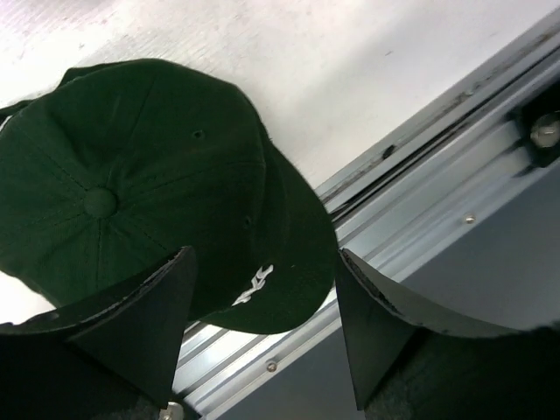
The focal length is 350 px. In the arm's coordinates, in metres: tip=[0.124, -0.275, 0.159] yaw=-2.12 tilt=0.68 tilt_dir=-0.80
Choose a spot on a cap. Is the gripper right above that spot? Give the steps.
Cap: at (131, 192)
Spot straight below the gripper: (254, 226)
Offset right in the picture: about -0.061 m
Offset up in the picture: about 0.023 m
Picture right, in the arm's axes = (cos(yaw), sin(yaw)) = (cos(-2.12), sin(-2.12)) = (-0.522, -0.853)
Picture up, in the arm's axes = (-sin(yaw), cos(yaw)) = (0.853, -0.522)
Move = offset right * picture right + offset up * picture up = -0.061 * (-0.522, -0.853) + 0.023 * (0.853, -0.522) = (0.051, 0.040) m
Target = tip + move = (0.124, -0.275) + (0.051, 0.040) = (0.175, -0.235) m
Distance to move = sqrt(0.051^2 + 0.040^2) = 0.065 m
Lined up (within 0.02 m)? 0.065 >= 0.02, so no
